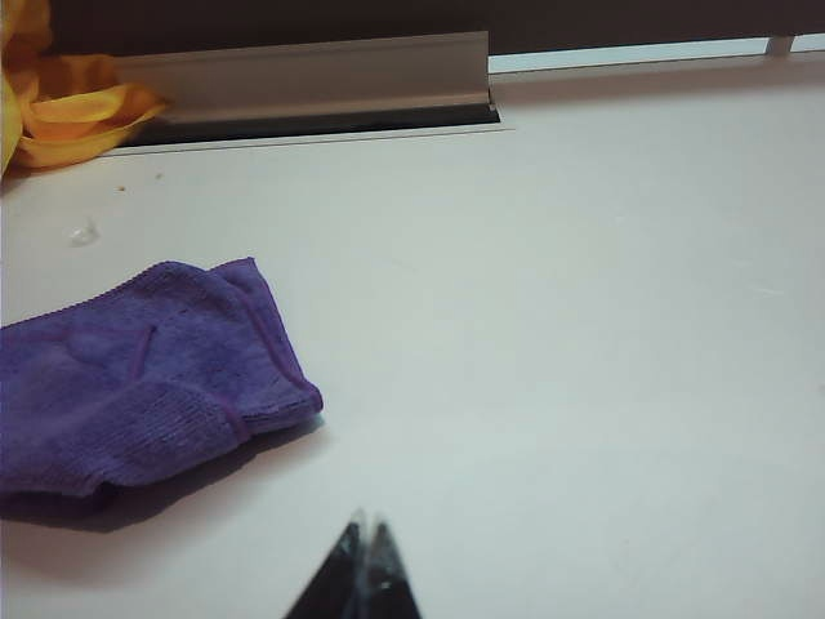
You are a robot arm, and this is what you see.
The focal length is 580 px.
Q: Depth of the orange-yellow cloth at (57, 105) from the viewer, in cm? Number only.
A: 50.9
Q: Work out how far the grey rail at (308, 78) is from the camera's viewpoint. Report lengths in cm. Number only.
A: 58.0
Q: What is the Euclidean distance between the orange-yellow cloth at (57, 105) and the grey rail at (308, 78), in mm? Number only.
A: 222
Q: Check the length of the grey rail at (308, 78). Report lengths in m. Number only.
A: 0.324
